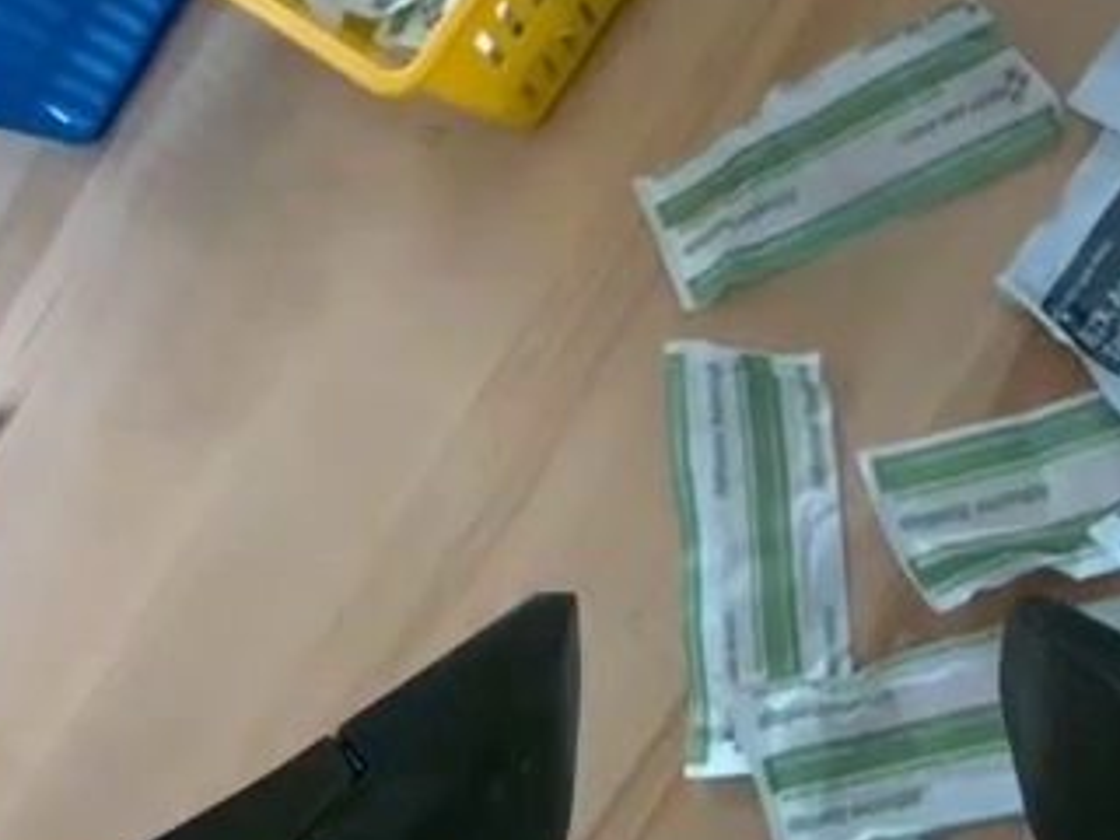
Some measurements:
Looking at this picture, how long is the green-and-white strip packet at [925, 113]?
roughly 8 cm
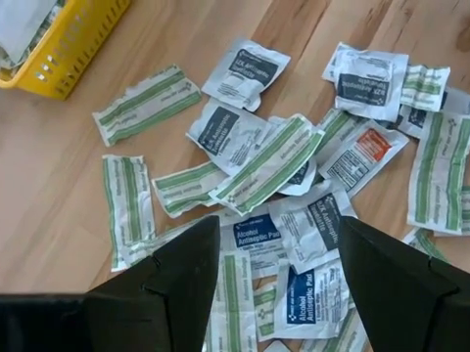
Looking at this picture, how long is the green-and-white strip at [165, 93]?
roughly 8 cm
